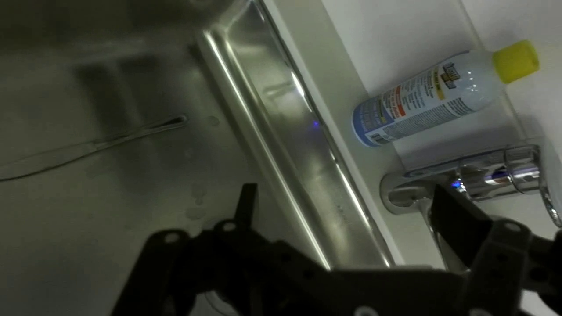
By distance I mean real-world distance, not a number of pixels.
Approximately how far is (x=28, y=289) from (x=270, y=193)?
0.328 metres

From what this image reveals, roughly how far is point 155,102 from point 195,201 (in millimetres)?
162

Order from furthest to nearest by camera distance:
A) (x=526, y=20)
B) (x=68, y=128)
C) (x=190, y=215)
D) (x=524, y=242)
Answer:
(x=190, y=215)
(x=68, y=128)
(x=526, y=20)
(x=524, y=242)

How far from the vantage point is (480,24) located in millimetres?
380

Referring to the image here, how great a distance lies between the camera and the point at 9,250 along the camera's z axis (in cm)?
34.4

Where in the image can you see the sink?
(303, 154)

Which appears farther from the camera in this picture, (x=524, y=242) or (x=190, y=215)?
(x=190, y=215)

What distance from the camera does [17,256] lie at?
0.348 m

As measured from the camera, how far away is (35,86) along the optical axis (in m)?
0.391

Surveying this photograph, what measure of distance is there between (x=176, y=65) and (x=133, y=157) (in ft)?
0.525

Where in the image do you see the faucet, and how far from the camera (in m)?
(483,175), 0.338 m

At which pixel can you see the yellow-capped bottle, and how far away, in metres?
(430, 94), 0.348 metres

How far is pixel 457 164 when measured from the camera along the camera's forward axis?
0.362 metres

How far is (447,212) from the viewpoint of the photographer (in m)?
0.144

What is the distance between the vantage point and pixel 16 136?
0.371m

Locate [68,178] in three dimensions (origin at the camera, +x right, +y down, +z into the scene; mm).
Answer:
(-268, 25, 402)

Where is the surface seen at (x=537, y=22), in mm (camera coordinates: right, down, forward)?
(263, -142, 335)

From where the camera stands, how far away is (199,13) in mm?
492

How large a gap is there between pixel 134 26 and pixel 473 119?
0.461m

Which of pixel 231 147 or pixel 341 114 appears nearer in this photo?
pixel 341 114
